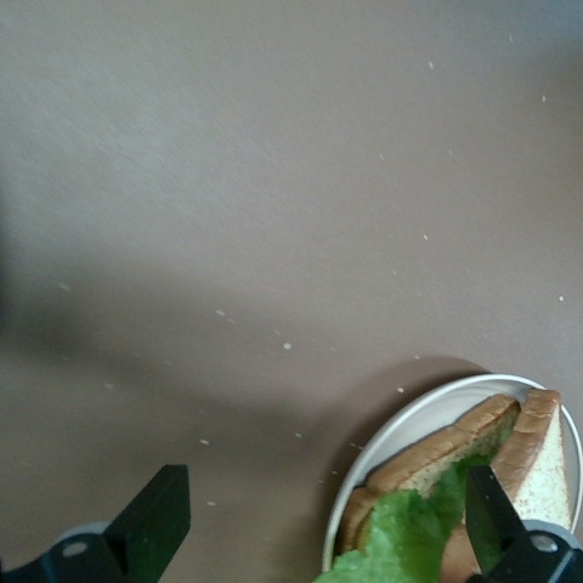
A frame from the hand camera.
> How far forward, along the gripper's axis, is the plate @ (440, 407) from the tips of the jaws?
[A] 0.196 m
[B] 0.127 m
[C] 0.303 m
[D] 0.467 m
B
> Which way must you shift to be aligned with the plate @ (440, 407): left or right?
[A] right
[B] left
A
